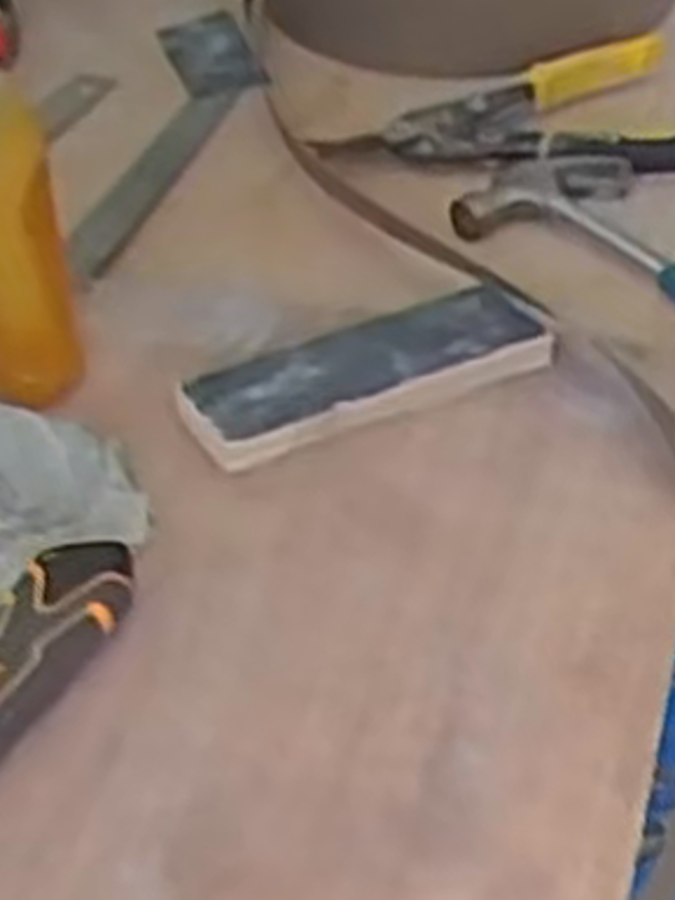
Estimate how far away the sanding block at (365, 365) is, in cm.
84.2
